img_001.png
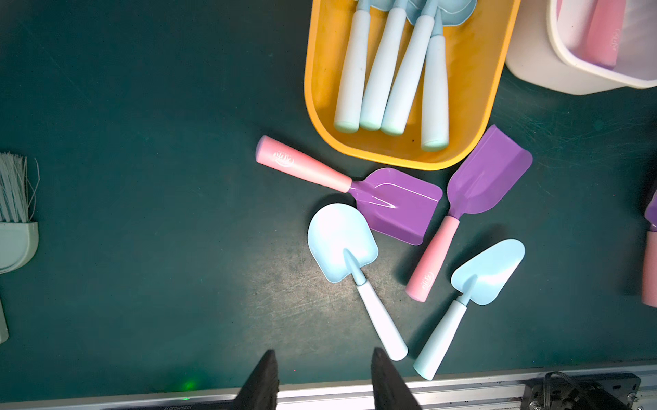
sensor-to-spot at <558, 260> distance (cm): 33
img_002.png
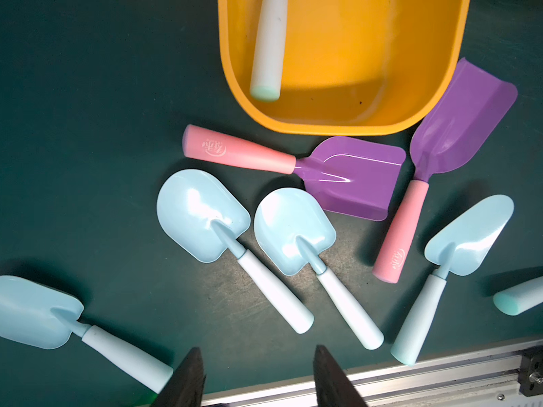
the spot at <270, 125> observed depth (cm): 16
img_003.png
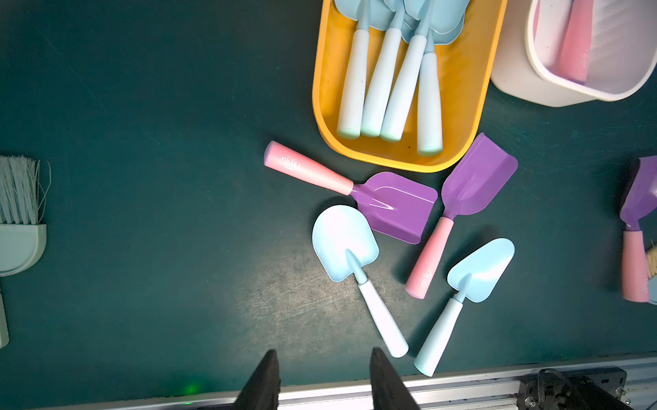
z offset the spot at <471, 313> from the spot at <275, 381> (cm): 27
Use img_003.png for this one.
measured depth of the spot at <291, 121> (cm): 26
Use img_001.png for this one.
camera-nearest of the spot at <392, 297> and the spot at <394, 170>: spot at <394, 170>
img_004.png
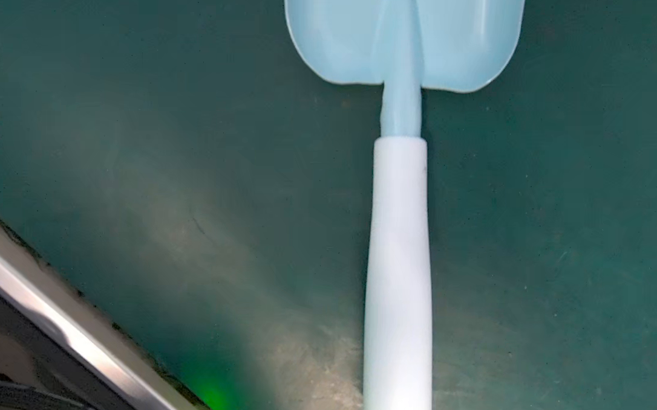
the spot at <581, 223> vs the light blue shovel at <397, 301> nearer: light blue shovel at <397, 301>
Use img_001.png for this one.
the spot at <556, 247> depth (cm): 32
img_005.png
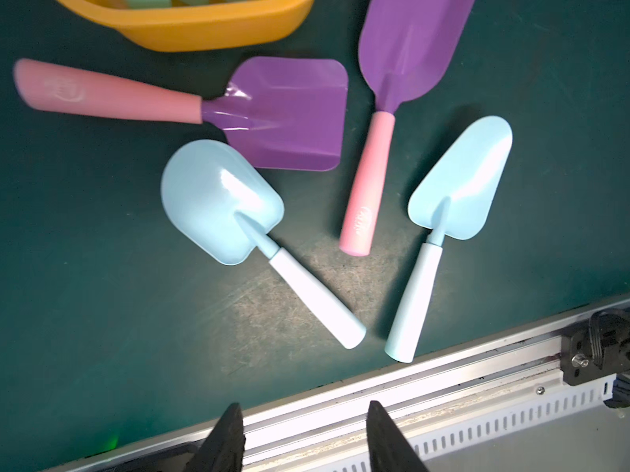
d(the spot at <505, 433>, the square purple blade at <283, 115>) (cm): 42
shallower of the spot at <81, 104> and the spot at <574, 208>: spot at <81, 104>
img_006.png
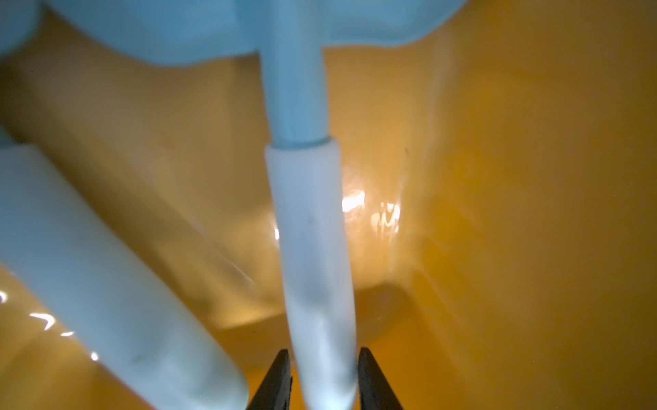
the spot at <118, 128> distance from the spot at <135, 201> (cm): 2
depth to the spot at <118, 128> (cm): 5
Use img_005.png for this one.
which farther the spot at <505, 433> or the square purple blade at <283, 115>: spot at <505, 433>
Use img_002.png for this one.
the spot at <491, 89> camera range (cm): 23
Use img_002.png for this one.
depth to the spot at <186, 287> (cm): 25
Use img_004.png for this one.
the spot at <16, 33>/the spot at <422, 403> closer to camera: spot at <422, 403>
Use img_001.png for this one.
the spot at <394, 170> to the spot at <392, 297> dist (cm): 16
